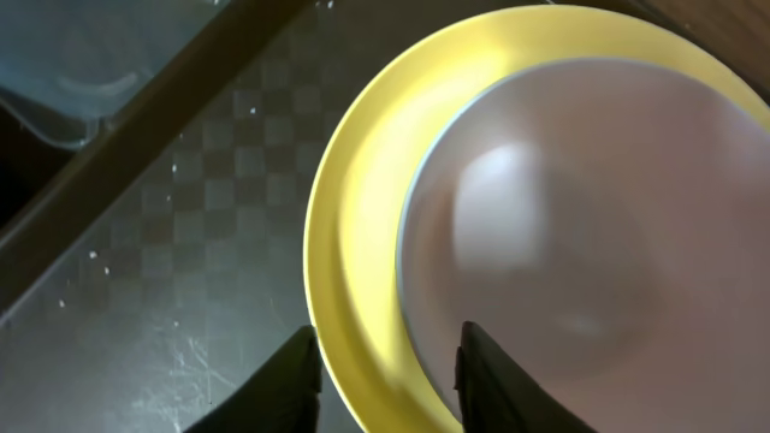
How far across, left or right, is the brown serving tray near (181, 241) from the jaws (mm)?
79 mm to the left.

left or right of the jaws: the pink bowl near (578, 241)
Right!

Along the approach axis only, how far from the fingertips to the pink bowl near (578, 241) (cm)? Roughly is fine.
Looks like 6 cm.

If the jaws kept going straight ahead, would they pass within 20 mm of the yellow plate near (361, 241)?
Yes

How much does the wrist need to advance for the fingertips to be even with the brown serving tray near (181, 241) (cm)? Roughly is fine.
6 cm.

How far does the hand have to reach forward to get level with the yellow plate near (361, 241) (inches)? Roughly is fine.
2 in.

